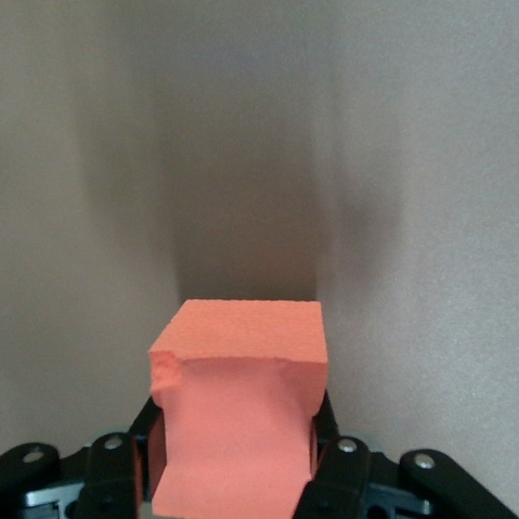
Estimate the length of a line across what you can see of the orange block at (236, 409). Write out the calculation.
Physical size ~ 5.1 cm
Opposite edges: (164, 409), (318, 409)
Size in the image = 318 - 164 = 154 px
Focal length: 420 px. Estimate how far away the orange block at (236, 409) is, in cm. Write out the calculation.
Depth = focal length * physical size / size in the image = 420 * 5.1 / 154 = 13.9 cm
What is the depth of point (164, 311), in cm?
21.6
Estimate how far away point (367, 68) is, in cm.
16.6
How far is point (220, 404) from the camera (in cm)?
13.6
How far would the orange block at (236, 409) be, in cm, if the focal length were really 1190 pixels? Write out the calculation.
Depth = focal length * physical size / size in the image = 1190 * 5.1 / 154 = 39.4 cm
